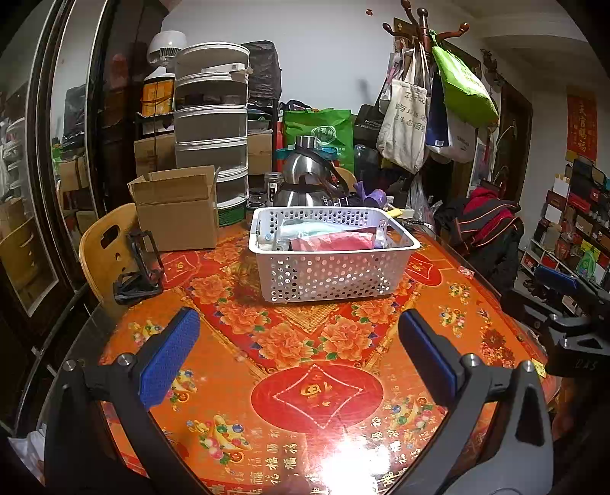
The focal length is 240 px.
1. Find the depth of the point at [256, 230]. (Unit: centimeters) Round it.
44
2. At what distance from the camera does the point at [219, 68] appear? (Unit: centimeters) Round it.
50
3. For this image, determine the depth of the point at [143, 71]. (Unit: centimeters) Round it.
83
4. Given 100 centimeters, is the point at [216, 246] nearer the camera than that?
yes
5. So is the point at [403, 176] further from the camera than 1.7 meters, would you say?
no
